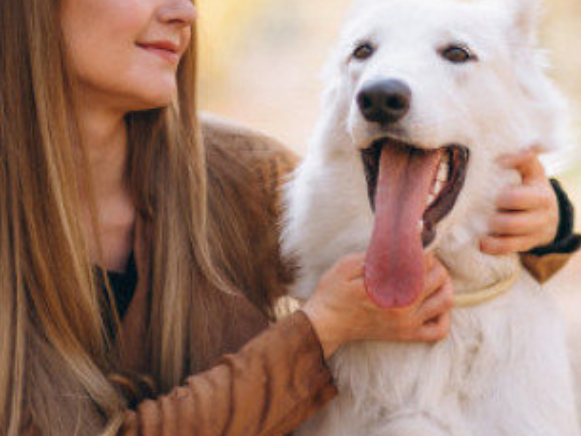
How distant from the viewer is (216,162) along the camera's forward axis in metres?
3.08

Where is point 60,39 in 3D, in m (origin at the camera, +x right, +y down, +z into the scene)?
(-0.50, -0.39, 2.57)

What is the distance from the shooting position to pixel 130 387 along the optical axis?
8.62ft

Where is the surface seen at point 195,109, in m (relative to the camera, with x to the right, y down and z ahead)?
(-0.23, -0.26, 2.87)

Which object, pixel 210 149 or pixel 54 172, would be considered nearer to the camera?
pixel 54 172

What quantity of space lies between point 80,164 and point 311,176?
1.81 feet

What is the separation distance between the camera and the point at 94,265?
8.99ft

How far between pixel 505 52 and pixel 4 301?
1.32 metres

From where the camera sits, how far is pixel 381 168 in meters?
2.64

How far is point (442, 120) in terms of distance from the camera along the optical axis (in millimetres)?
2600

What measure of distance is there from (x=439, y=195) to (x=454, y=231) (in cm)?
10

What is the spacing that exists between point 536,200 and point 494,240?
16 cm

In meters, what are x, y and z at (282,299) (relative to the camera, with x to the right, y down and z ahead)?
(-0.02, 0.21, 3.11)

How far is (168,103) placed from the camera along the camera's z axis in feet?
9.20

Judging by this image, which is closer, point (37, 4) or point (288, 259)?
point (37, 4)

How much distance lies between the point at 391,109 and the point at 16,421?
997 mm

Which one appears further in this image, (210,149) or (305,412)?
(210,149)

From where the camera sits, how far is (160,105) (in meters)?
2.79

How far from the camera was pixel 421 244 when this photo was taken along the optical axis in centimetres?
260

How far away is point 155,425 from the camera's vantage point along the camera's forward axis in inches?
95.4

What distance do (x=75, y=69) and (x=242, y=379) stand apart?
0.79 meters
